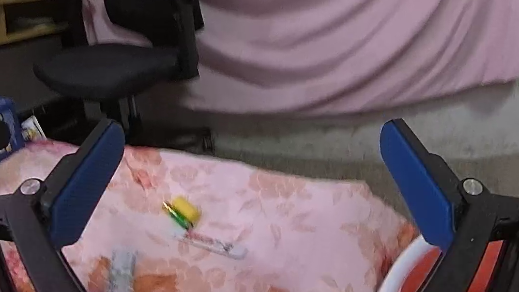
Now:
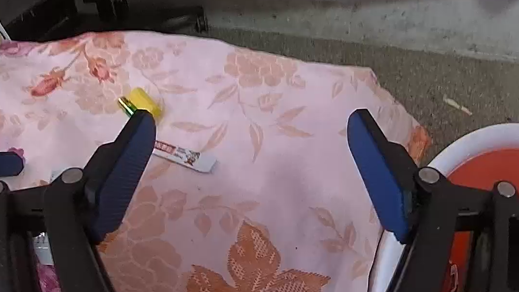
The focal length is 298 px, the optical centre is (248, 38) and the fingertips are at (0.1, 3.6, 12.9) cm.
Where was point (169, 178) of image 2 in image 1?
[210, 260]
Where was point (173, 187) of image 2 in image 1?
[214, 266]
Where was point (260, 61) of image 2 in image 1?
[275, 179]
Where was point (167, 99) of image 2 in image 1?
[203, 206]
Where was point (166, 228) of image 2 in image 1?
out of view
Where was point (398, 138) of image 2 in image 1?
[386, 232]
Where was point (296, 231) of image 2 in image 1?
[310, 290]
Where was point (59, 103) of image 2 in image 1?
[110, 202]
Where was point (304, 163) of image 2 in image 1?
[314, 248]
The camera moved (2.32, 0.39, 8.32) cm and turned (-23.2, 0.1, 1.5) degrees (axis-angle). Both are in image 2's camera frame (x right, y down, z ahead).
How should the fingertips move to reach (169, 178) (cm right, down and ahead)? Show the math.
In image 1: (210, 260)
Lens distortion: too large to triangulate
Depth ≈ 17.6 cm
Right of the camera ≈ -5.2 cm
Down from the camera ≈ 9.2 cm
Offset = (right, down, depth) − fingertips = (-5.2, 9.2, 17.6) − (0.1, 3.6, 12.9) = (-5.3, 5.6, 4.7) cm
Between the fingers? no
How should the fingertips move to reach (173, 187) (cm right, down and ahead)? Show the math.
In image 1: (214, 266)
Lens distortion: too large to triangulate
Depth ≈ 17.0 cm
Right of the camera ≈ -4.8 cm
Down from the camera ≈ 9.5 cm
Offset = (right, down, depth) − fingertips = (-4.8, 9.5, 17.0) − (0.1, 3.6, 12.9) = (-4.9, 5.9, 4.1) cm
Between the fingers? no
